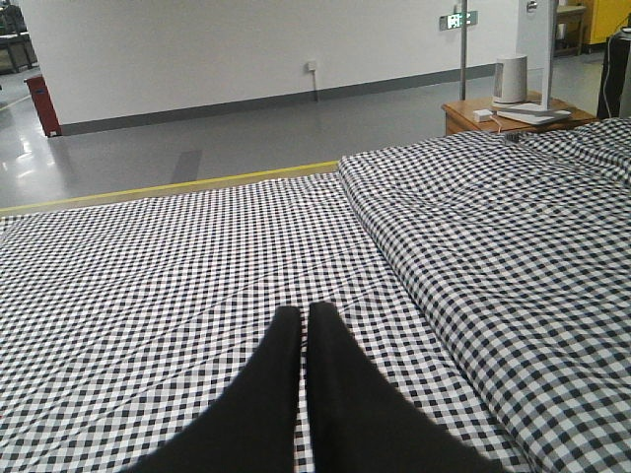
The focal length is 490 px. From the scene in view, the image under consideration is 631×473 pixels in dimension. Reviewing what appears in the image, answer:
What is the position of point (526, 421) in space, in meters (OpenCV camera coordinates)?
(0.253, 0.232, 0.562)

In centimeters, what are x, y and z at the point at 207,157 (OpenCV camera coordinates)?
(-68.1, -42.3, 346.7)

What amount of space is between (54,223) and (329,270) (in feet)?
2.843

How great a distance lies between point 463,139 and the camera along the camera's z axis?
1.396 meters

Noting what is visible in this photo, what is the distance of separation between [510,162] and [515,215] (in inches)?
10.69

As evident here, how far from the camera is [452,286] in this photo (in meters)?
0.780

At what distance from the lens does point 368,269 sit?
38.64 inches

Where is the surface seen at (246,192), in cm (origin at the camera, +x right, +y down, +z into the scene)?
(-17.0, -7.2, 146.7)

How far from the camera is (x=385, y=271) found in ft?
3.158

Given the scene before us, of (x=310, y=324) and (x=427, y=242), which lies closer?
(x=310, y=324)

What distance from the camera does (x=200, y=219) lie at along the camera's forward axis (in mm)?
1317

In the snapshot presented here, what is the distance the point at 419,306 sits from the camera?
831 millimetres

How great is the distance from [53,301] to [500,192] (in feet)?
3.167

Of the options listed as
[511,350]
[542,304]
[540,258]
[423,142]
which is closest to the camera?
[511,350]

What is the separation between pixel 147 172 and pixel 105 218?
77.59 inches

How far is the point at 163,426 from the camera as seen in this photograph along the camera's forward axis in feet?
2.235

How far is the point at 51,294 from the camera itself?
1046 millimetres

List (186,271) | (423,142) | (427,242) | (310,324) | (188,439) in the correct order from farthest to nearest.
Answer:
(423,142) → (186,271) → (427,242) → (310,324) → (188,439)

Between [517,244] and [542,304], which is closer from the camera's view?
[542,304]

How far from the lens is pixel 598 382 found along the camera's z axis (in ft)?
1.836

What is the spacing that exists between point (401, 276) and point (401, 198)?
0.939 feet

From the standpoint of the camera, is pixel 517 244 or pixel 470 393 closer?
pixel 470 393

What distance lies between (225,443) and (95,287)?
3.547ft
